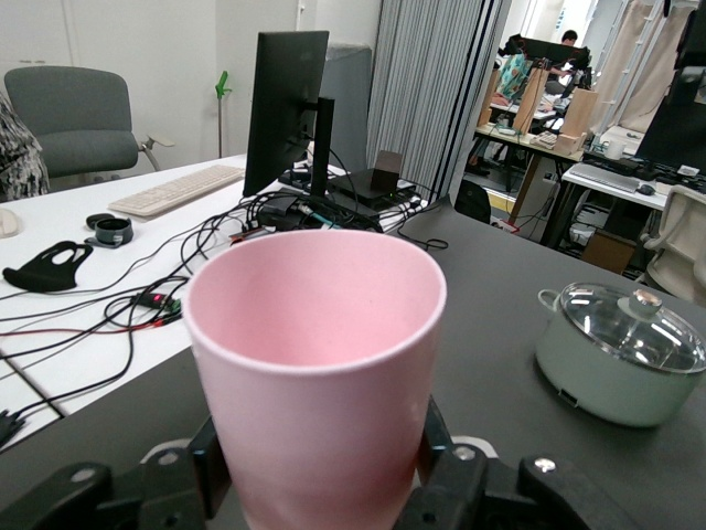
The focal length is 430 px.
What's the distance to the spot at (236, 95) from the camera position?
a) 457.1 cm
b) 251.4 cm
b
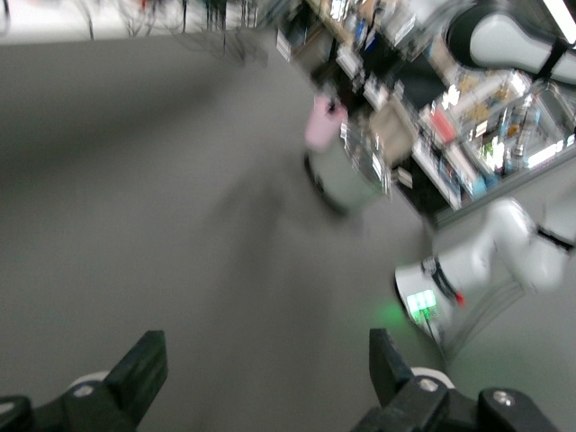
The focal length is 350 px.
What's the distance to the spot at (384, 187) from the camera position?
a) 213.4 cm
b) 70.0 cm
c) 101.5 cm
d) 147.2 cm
c
